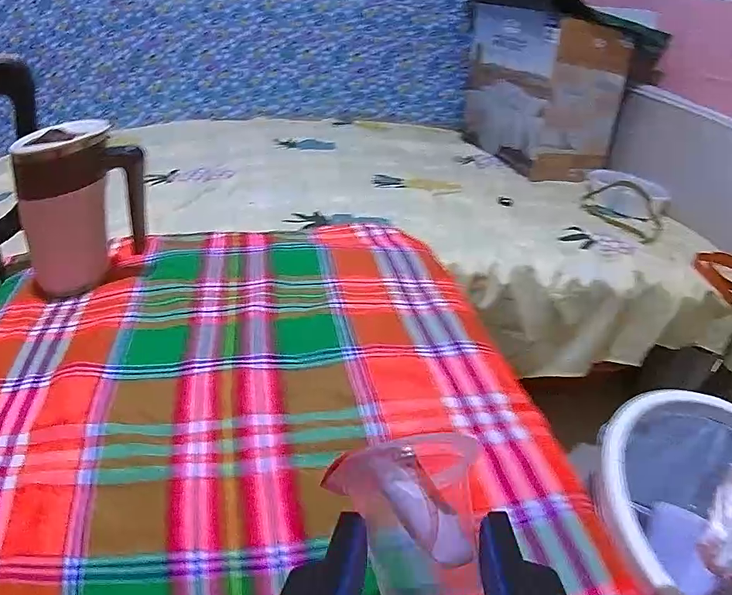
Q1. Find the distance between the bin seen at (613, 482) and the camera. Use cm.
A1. 23.1 centimetres

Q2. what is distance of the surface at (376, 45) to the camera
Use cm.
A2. 135.4 centimetres

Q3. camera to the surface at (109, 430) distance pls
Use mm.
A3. 234 millimetres

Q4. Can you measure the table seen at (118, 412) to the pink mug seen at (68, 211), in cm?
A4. 18.4 centimetres

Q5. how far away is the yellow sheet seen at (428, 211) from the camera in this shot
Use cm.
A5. 81.8 centimetres

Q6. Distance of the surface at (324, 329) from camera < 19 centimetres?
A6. no

